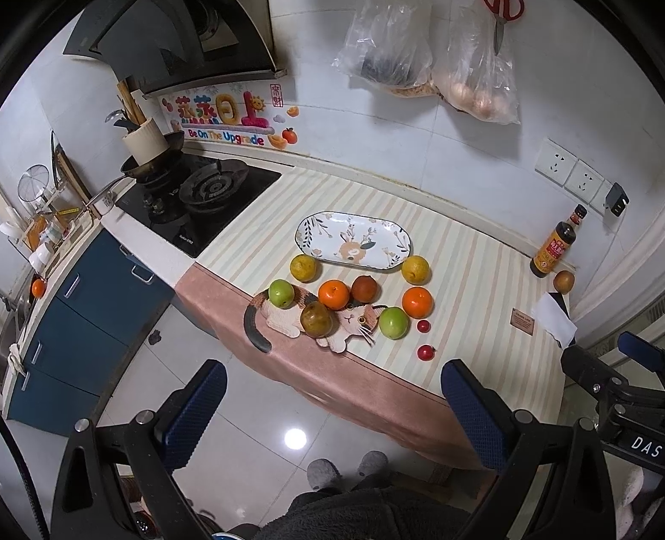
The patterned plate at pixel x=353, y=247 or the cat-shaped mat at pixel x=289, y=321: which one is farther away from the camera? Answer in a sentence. Looking at the patterned plate at pixel x=353, y=247 and the cat-shaped mat at pixel x=289, y=321, the one further back is the patterned plate.
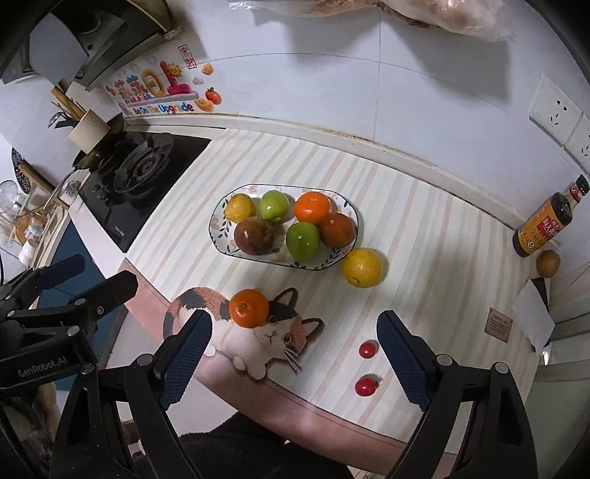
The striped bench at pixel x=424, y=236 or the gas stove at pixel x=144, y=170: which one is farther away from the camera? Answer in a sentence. Looking at the striped bench at pixel x=424, y=236 and the gas stove at pixel x=144, y=170, the one further back is the gas stove.
